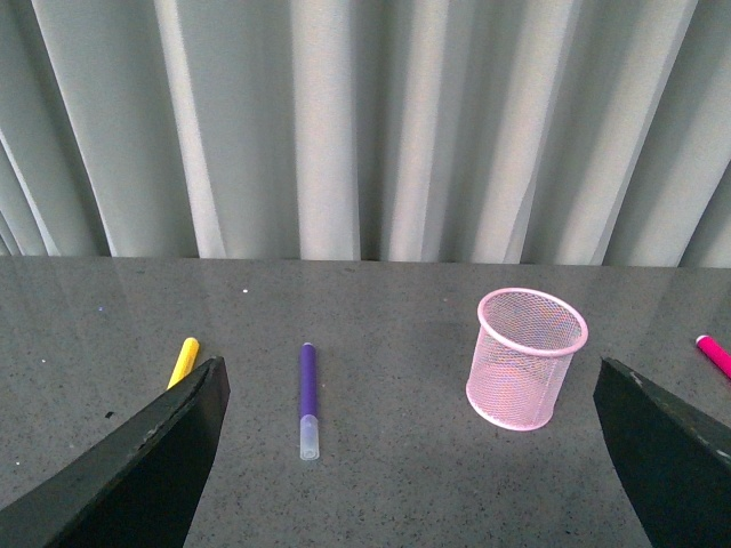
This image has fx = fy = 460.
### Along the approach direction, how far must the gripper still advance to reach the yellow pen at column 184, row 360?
0.274 metres.

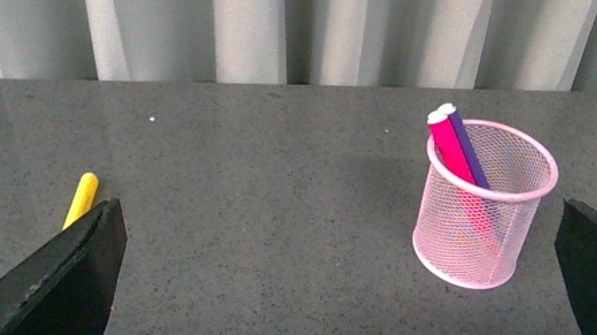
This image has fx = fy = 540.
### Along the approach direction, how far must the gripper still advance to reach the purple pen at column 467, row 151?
0.233 metres.

